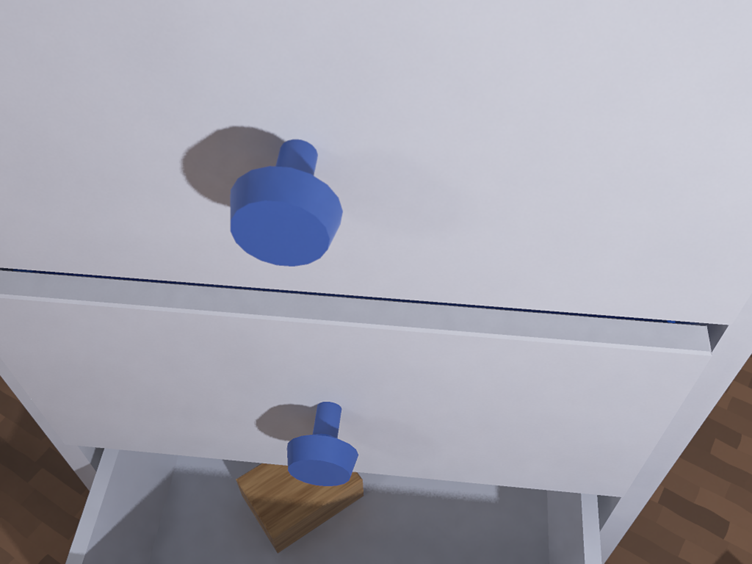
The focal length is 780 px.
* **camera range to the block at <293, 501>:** 0.47 m.
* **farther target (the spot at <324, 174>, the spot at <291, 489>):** The spot at <291, 489>.
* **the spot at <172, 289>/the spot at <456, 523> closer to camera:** The spot at <172, 289>.
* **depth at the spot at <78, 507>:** 0.51 m.
